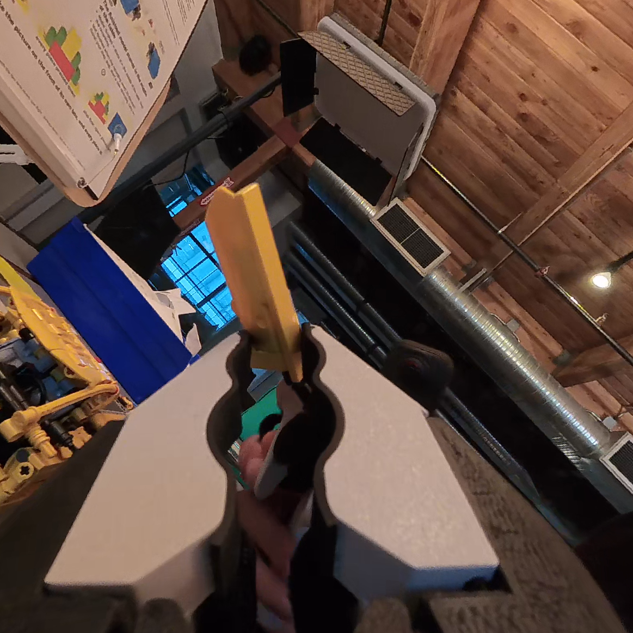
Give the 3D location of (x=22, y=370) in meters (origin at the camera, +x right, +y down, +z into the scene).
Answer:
(-0.162, 0.031, 0.226)

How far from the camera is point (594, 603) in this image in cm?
6.0

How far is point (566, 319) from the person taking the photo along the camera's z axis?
13.492ft

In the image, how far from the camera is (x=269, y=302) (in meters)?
0.135

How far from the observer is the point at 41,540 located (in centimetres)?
6.1

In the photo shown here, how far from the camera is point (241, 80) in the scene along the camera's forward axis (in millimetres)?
5284

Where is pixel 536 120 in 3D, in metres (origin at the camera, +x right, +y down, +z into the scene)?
(1.419, -1.243, 3.226)

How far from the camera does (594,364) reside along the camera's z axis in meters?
3.724

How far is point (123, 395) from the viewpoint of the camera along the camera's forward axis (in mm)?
550

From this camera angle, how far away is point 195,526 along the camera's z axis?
6.6 cm

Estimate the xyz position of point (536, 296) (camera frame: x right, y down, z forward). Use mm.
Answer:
(1980, -126, 4243)

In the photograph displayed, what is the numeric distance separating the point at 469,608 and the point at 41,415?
194 mm

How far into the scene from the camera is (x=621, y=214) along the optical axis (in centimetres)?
314.7

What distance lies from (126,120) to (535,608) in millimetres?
636
